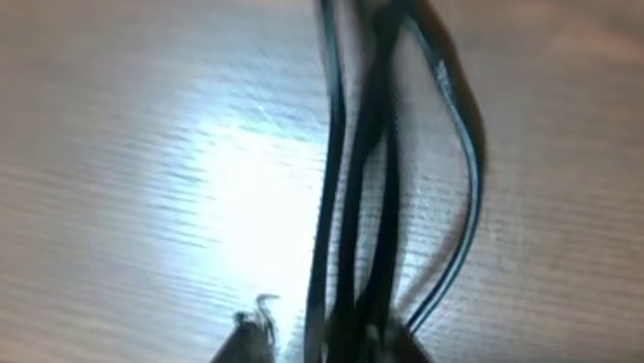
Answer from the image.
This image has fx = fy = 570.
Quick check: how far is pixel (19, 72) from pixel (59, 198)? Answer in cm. I get 5.3 cm.
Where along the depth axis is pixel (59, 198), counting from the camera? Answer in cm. Estimated at 22.5 cm.
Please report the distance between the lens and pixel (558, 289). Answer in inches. Estimated at 8.3 in.
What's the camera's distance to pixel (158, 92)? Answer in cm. It's 19.7 cm away.
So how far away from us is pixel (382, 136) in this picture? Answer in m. Looks like 0.193 m.
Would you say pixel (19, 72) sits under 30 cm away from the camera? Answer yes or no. Yes.
